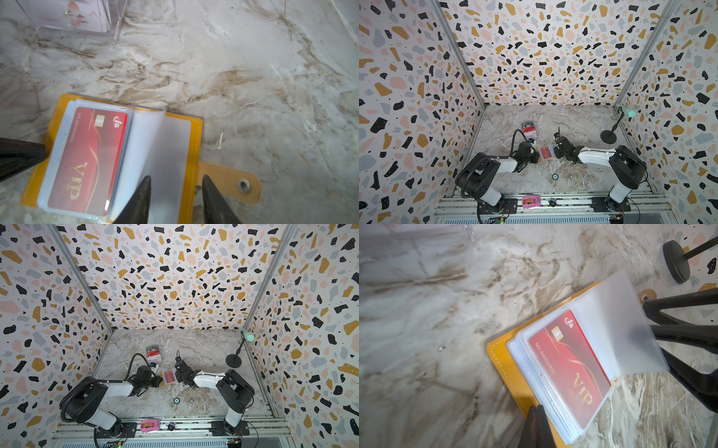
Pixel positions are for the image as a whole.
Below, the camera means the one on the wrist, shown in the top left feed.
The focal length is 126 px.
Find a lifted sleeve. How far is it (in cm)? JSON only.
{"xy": [147, 135], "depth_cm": 12.3}
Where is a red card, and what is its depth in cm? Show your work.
Pixel: (87, 160)
Opposite edges: (62, 155), (117, 166)
Apparent size = √((117 - 62)² + (166 - 155)²) = 56 px
Actual size ≈ 5.3 cm
Depth = focal length · actual size / apparent size = 126 · 5.3 / 56 = 11.9 cm
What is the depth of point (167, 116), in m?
0.134
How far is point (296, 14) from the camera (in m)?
0.185
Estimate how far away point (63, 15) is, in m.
0.149
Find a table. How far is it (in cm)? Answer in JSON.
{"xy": [252, 77], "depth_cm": 15.7}
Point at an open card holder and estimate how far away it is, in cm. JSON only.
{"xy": [196, 140], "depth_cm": 13.0}
